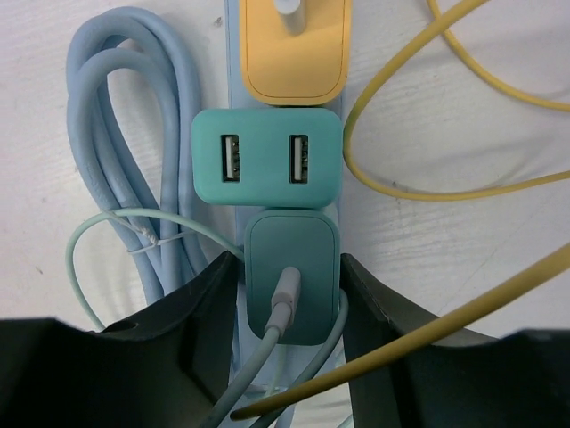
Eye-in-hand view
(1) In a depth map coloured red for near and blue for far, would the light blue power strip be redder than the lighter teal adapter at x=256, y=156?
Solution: no
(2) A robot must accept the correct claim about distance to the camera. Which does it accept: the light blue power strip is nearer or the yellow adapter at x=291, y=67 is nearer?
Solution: the yellow adapter is nearer
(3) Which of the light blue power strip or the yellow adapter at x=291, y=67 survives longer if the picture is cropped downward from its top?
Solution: the light blue power strip
